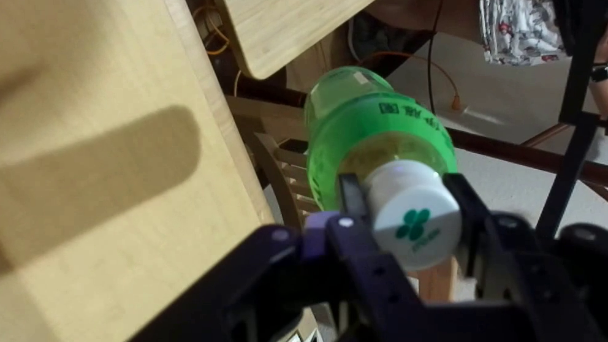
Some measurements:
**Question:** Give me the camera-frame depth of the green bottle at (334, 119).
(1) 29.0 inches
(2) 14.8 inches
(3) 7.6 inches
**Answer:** (3)

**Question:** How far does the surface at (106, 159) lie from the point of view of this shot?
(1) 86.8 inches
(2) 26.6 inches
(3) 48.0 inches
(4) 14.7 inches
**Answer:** (4)

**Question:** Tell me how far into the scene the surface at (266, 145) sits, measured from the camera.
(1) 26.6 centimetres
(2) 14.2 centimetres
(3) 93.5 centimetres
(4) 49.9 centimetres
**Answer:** (3)

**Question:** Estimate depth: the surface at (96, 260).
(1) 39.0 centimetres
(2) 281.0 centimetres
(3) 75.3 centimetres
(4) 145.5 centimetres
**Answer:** (1)

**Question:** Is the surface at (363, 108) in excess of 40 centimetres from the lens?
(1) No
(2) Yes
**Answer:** (1)

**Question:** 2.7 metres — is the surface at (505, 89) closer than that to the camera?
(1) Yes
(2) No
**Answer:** (1)

